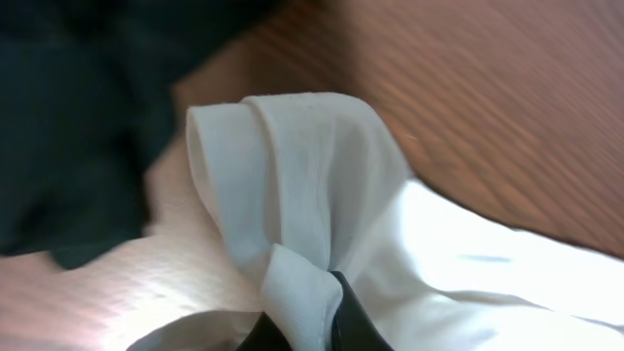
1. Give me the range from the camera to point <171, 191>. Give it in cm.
around 17.9cm
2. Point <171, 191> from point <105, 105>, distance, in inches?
around 2.2in
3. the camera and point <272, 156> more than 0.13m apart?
yes
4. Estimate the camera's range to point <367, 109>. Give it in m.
around 0.205m
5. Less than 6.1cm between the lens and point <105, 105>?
no
